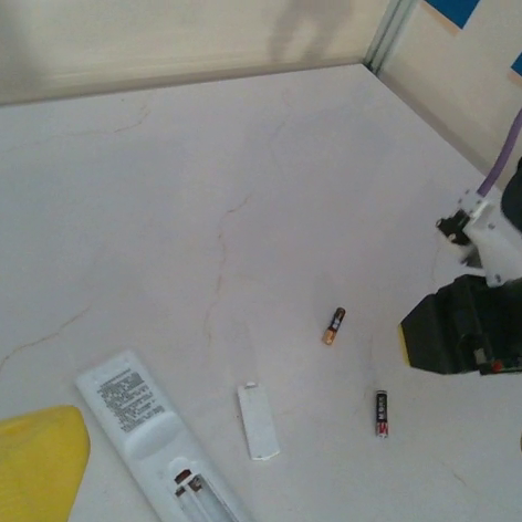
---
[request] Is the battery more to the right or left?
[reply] right
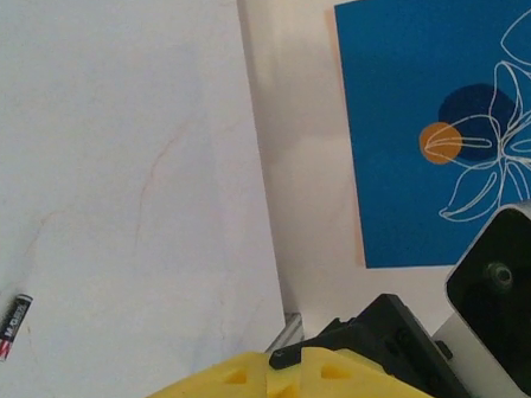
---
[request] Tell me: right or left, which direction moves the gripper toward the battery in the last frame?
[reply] left
